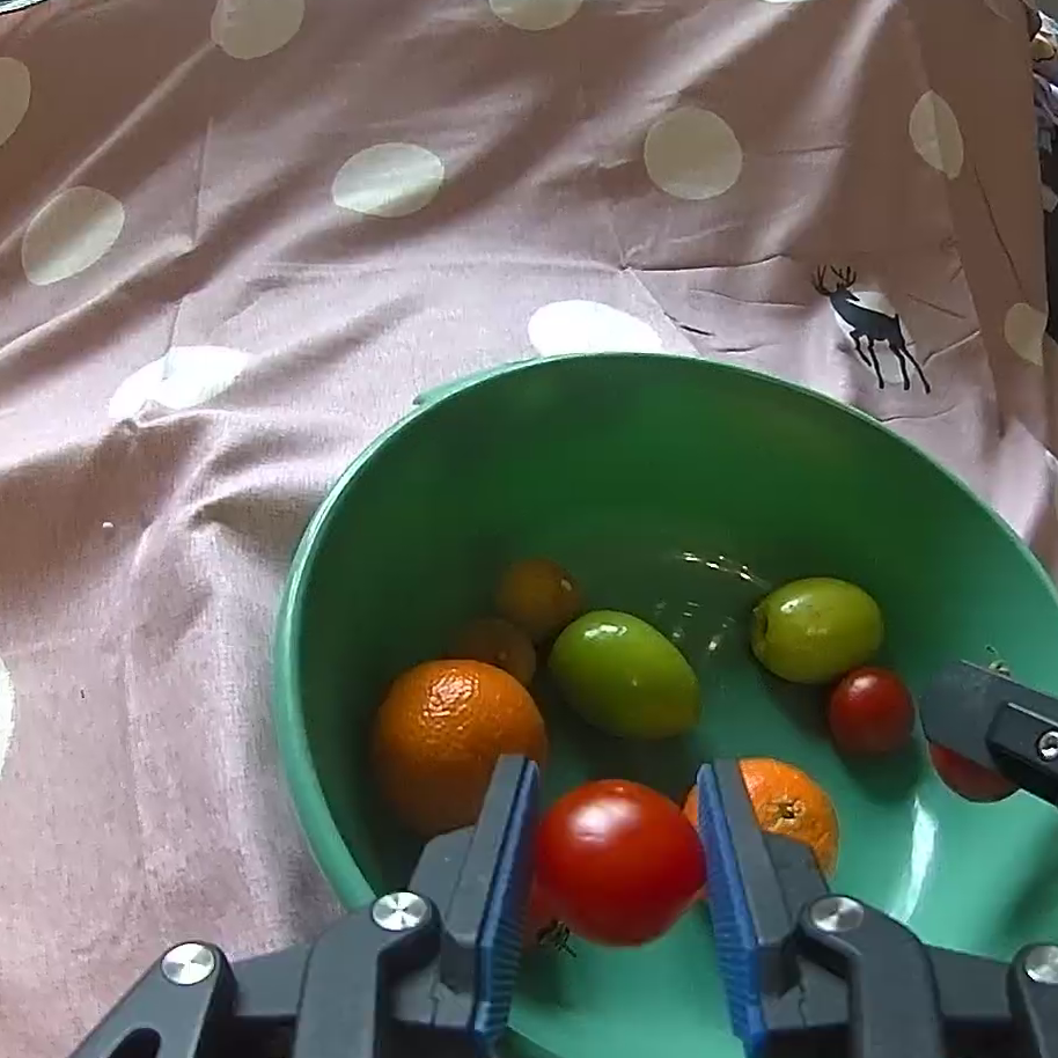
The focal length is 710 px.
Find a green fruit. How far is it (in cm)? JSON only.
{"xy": [612, 666], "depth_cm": 19.4}
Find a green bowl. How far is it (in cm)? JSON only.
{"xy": [683, 483], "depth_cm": 23.1}
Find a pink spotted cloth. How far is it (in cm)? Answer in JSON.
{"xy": [59, 295], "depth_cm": 26.4}
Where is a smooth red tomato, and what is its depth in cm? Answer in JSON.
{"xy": [619, 865], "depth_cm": 11.2}
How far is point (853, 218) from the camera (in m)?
0.415
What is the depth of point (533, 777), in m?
0.118
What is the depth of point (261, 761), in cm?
15.3
